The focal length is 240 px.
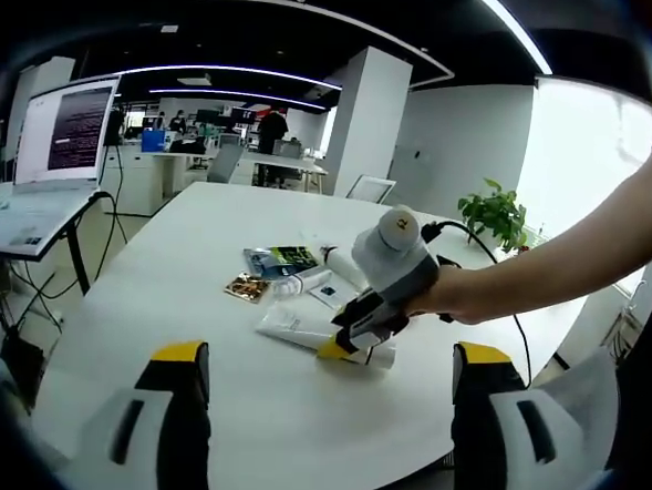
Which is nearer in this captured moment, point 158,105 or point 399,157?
point 399,157

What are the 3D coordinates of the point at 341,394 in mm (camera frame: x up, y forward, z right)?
(-176, 235, 17)

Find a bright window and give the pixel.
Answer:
(577, 165)

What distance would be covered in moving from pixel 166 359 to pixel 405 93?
3.507 meters

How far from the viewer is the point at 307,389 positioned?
23.3 centimetres

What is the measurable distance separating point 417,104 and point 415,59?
100.6cm

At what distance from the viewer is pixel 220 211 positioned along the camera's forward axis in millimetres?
694

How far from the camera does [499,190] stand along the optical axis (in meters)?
0.906

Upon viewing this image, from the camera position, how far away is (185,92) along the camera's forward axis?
449.8 cm

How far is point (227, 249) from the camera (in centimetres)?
48.8

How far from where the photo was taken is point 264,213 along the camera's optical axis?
75.8 centimetres

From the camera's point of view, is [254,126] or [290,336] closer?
[290,336]

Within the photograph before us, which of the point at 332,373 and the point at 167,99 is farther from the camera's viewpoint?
the point at 167,99

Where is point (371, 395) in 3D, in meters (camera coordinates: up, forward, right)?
(-0.182, 0.237, 0.054)

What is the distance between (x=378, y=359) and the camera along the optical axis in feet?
0.872

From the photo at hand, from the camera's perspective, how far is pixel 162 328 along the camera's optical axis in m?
0.247

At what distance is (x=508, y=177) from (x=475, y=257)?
1.996 metres

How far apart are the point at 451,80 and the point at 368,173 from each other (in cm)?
211.6
